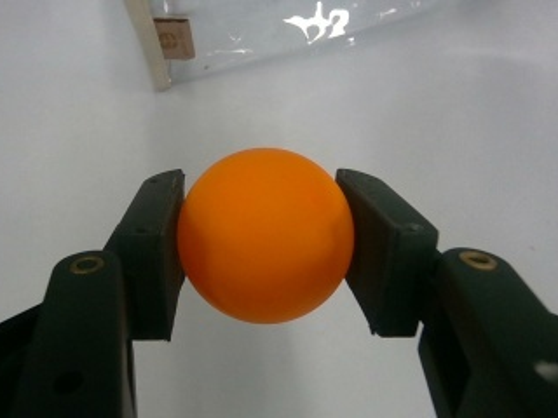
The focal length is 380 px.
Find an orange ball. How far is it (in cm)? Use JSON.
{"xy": [265, 229], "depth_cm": 8.5}
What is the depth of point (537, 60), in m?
0.211
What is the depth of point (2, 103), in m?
0.257
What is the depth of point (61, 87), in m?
0.253
